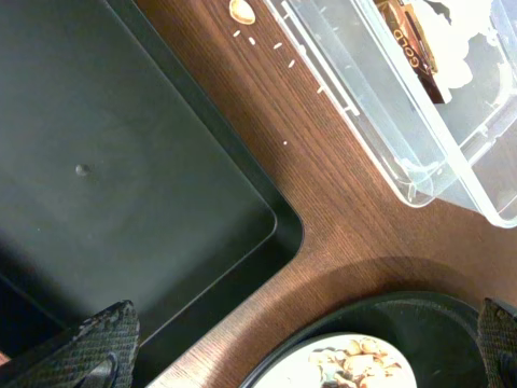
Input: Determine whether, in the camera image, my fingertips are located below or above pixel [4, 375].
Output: above
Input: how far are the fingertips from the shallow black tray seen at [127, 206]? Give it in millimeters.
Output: 202
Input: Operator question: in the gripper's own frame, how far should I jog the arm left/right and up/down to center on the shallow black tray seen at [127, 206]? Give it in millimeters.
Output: left by 130 and down by 44
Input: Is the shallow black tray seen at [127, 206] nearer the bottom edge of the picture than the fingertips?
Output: no
